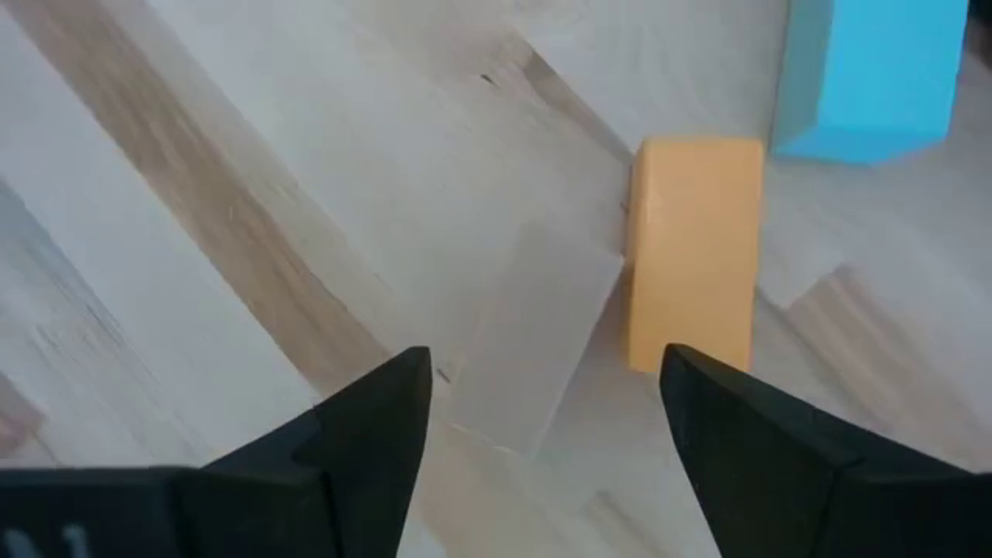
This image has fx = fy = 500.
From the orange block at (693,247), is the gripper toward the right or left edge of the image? Left
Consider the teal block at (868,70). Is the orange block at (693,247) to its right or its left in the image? Left
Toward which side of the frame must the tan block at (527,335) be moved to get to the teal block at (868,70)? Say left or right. Right
